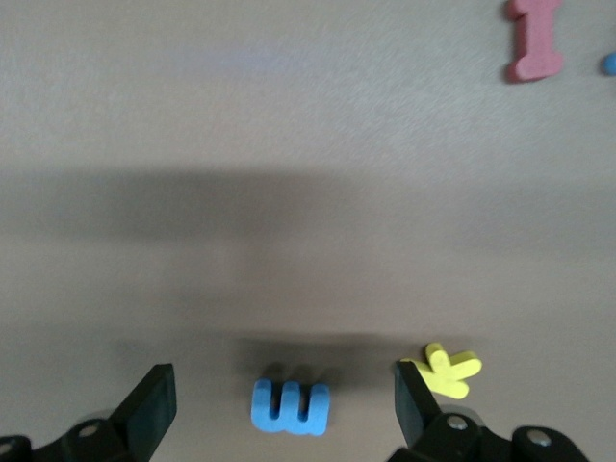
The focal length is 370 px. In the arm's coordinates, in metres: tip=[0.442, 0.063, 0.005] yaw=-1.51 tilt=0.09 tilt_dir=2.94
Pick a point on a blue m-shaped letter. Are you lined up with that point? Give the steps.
Blue m-shaped letter: pixel (272, 419)
Spot straight below the gripper: (287, 352)
Offset right in the picture: about -0.007 m
Offset up in the picture: about -0.032 m
Picture right, in the arm's axes = (cos(yaw), sin(yaw)) = (cos(-1.51), sin(-1.51)) = (0.061, -0.998)
Picture up, in the arm's axes = (-sin(yaw), cos(yaw)) = (0.998, 0.061)
Move = offset right * picture right + offset up * picture up = -0.007 * (0.061, -0.998) + (-0.032) * (0.998, 0.061) = (-0.032, 0.005) m
Target = tip + move = (0.442, 0.063) + (-0.032, 0.005) = (0.410, 0.068) m
Distance to move = sqrt((-0.032)^2 + 0.005^2) = 0.032 m
Lined up (within 0.02 m)? 0.032 >= 0.02, so no
